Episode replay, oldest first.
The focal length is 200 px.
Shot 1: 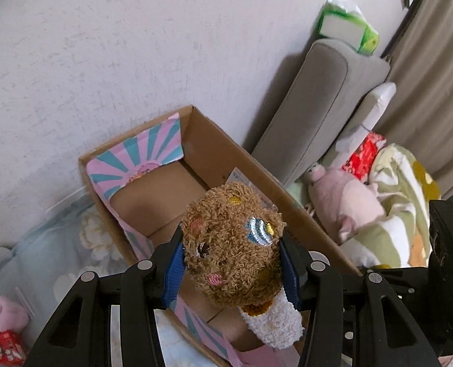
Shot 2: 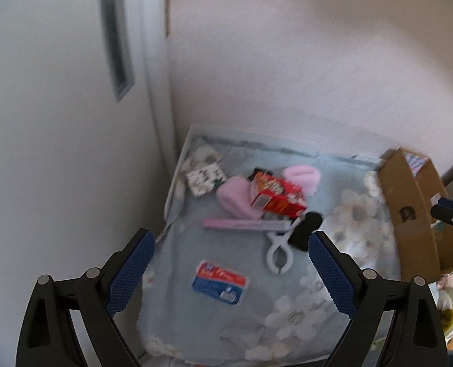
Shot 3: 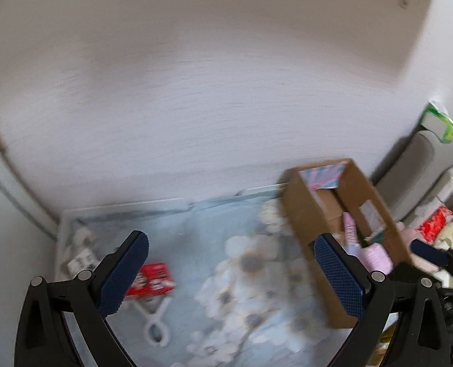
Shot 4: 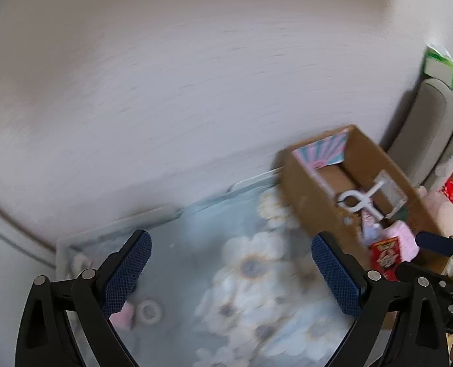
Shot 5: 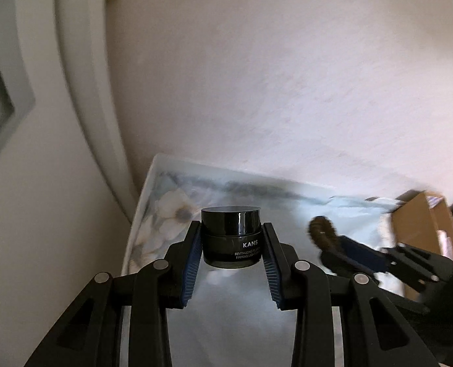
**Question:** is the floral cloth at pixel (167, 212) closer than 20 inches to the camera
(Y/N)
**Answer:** Y

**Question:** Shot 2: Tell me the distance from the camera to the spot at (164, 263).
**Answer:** Approximately 10.2 inches

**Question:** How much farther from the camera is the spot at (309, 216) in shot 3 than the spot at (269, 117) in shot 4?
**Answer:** 2.5 inches

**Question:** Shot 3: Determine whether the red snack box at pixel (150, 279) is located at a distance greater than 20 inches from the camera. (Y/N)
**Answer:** N

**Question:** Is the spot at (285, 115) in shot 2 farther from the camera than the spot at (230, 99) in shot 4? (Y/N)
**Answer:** Y

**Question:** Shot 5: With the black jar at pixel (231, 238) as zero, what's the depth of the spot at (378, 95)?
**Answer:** Approximately 1.9 inches

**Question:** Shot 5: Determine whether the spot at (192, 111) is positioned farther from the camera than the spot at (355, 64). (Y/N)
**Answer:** Y

